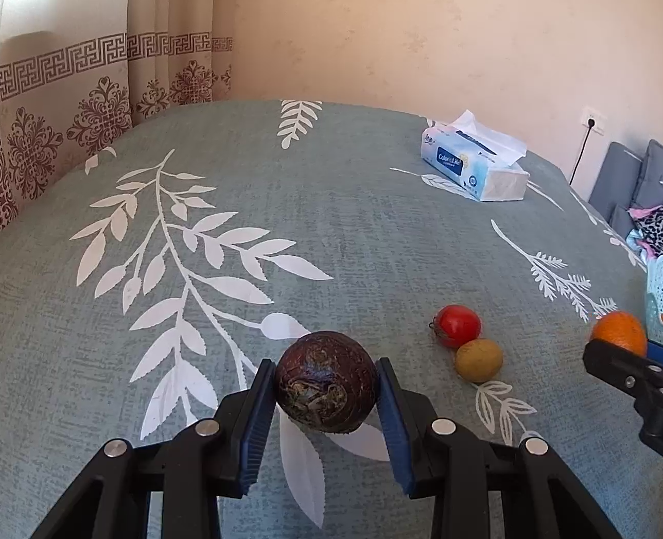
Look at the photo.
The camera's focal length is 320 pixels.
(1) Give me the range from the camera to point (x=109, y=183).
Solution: Around 25.7 centimetres.
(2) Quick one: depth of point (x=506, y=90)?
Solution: About 93.7 centimetres from the camera.
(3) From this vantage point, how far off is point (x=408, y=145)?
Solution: Approximately 42.5 centimetres.
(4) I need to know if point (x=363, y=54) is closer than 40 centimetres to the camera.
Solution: No
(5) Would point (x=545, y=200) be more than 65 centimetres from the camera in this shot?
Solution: No
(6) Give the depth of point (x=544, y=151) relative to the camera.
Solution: Approximately 108.2 centimetres.
